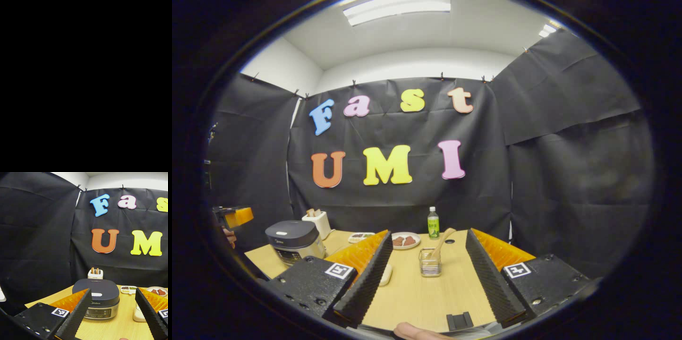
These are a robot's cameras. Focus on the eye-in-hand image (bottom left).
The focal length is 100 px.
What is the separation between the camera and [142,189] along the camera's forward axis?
28.33 inches

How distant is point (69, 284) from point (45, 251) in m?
0.56

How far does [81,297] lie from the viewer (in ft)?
0.40

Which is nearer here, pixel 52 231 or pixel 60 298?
pixel 60 298

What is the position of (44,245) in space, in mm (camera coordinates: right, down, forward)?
(-423, -110, 919)

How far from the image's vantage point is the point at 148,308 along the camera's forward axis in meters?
0.07

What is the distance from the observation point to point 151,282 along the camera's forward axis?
76.0 cm

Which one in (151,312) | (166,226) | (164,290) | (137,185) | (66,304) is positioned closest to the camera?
(151,312)

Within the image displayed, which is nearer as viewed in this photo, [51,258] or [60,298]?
[60,298]

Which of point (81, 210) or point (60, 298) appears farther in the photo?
point (81, 210)

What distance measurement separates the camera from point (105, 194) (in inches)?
37.18

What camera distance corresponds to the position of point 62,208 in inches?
37.79

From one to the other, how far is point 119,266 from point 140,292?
2.855 feet

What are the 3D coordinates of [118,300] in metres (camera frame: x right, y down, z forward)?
(0.126, 0.215, 0.334)

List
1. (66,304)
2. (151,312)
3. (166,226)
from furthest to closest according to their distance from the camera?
1. (166,226)
2. (66,304)
3. (151,312)

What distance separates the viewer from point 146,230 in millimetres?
781

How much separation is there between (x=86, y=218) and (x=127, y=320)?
3.791 feet

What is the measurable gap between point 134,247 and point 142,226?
267 mm

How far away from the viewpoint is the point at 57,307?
0.09 meters

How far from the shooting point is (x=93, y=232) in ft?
3.38

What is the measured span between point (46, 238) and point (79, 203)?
673mm

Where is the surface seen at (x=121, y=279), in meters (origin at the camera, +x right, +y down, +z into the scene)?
(0.382, 0.286, 0.920)

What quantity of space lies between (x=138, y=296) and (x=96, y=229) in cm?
99.7
